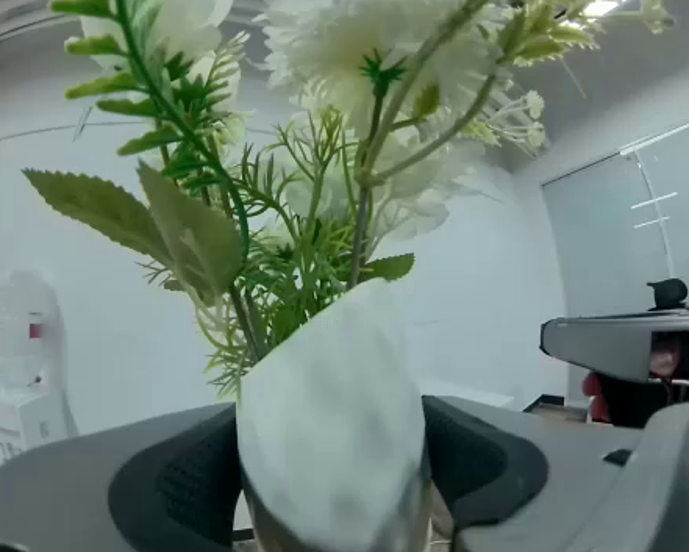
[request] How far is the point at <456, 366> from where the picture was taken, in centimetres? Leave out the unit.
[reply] 160.6
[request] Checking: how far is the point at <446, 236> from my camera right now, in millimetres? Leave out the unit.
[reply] 1779
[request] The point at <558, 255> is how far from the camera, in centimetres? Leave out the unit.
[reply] 235.9
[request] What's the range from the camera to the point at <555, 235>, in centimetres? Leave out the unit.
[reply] 234.6
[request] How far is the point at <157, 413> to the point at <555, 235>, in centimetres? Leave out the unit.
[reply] 398.5
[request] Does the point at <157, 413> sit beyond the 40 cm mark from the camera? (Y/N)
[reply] Y
